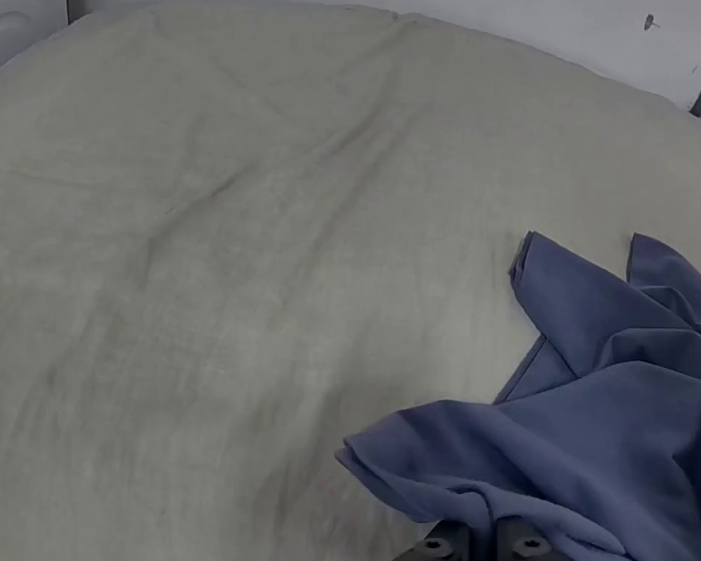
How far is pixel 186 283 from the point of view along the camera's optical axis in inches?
10.25

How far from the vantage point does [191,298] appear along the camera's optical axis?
25.2 centimetres

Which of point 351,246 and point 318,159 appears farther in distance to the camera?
point 318,159

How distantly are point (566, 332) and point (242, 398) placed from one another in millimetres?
198

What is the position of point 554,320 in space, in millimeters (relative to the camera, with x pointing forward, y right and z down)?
(244, 130, 24)

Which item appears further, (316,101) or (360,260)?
(316,101)

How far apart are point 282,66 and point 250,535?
0.521 m

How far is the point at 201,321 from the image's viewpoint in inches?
9.51

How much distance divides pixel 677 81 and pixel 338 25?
84.5 centimetres

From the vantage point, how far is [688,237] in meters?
0.342

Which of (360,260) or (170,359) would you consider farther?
(360,260)

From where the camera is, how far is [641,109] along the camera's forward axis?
641 millimetres

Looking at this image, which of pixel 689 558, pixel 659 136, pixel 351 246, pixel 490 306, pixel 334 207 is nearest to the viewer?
pixel 689 558

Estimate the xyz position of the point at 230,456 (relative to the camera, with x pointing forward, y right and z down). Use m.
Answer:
(0.190, -0.063, 0.082)

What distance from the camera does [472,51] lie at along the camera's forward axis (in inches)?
26.54

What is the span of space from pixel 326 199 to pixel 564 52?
896 mm

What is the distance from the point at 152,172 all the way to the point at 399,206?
0.216 metres

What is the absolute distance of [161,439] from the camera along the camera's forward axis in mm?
193

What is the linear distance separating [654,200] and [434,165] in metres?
0.265

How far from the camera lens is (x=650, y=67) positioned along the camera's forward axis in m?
0.781

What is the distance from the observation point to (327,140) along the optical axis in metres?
0.378

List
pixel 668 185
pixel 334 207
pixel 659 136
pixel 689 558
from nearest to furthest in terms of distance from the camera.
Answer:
pixel 689 558 → pixel 334 207 → pixel 668 185 → pixel 659 136

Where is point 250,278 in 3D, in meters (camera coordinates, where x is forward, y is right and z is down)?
(0.264, -0.064, -0.002)
